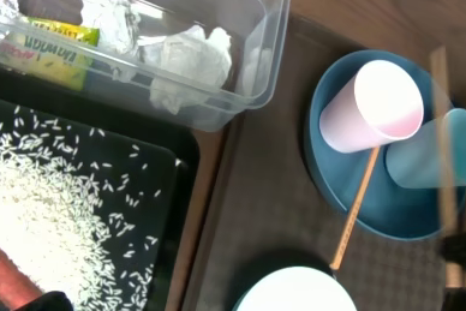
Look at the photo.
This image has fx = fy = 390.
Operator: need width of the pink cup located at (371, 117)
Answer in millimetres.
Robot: 96 millimetres or so.
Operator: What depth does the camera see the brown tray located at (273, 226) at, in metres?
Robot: I'd estimate 0.377 metres.
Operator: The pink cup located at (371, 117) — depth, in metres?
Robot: Roughly 0.353 metres from the viewpoint.
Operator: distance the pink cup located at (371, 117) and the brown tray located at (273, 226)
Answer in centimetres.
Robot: Roughly 13.7 centimetres.
